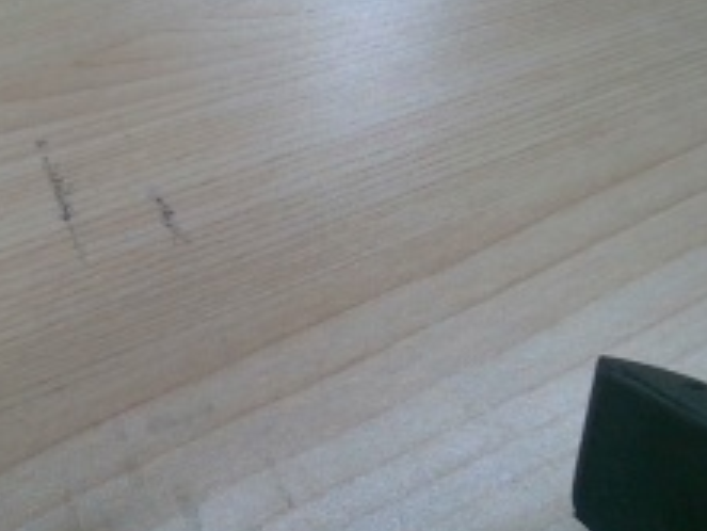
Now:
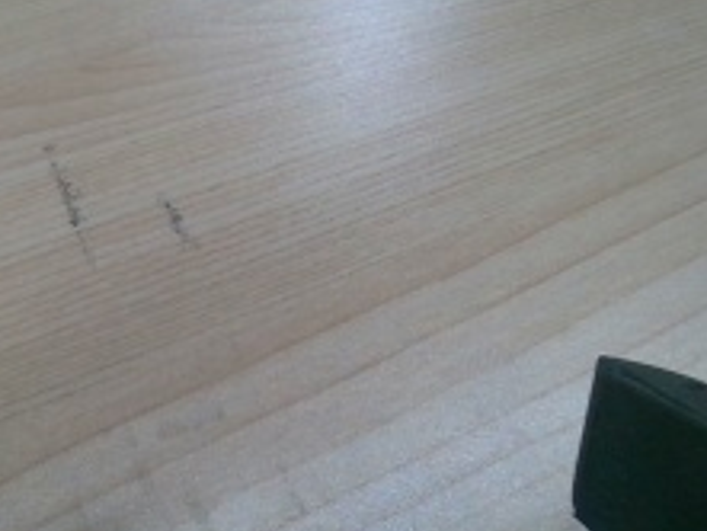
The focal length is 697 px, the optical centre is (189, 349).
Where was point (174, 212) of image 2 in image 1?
[165, 207]
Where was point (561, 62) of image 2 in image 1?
[554, 56]
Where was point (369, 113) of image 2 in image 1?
[361, 108]
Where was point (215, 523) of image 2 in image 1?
[204, 516]
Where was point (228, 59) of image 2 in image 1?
[221, 53]
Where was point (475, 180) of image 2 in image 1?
[466, 175]
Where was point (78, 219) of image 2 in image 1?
[70, 214]
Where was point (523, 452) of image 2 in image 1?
[510, 446]
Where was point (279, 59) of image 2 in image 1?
[273, 53]
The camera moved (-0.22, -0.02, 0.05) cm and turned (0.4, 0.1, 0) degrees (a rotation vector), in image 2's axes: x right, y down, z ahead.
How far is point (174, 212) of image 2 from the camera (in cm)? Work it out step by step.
Same point in image 1: (165, 207)
Lens distortion: small
With the camera's turn undone = (165, 207) rotated by (-0.4, -0.1, 0) degrees = (164, 212)
Disparity in x = 164 - 174 = -10 px
Pixels from centre = 164 - 189 = -25 px
Depth = (focal length × move right - pixels from centre × move ahead) / disparity = (697 × (-0.22) - (-25) × 0.05) / (-10) = (-153.34 - (-1.25)) / (-10) = -152.09 / (-10) = 15.2 cm
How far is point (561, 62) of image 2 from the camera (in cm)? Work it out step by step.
Same point in image 1: (554, 56)
Lens distortion: small
With the camera's turn undone = (554, 56) rotated by (-0.4, -0.1, 0) degrees = (551, 62)
Disparity in x = 551 - 561 = -10 px
Pixels from centre = 551 - 189 = 362 px
Depth = (focal length × move right - pixels from centre × move ahead) / disparity = (697 × (-0.22) - 362 × 0.05) / (-10) = (-153.34 - 18.1) / (-10) = -171.44 / (-10) = 17.1 cm
